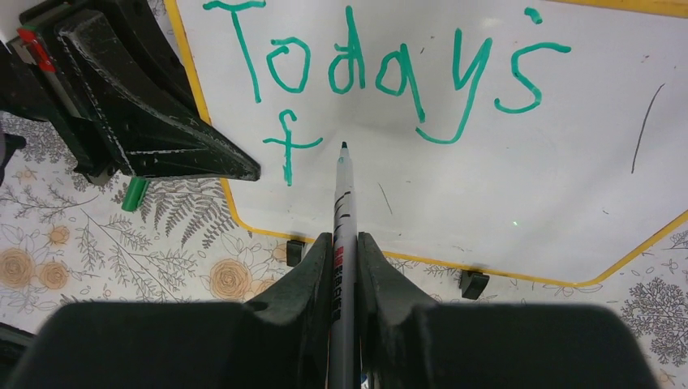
1. What depth would a depth sensor at the camera report for the spot at <664, 193>? [centimetres] Roughly is fine.
20 cm
2. Depth order question: does the spot at <84, 162> come after the spot at <636, 24> going away from the camera?
yes
3. Give me the range from the camera to the spot at <327, 288>. [centimetres] Roughly is fine.
10 cm
4. is the spot at <373, 134> closer than 35 cm to the camera
yes
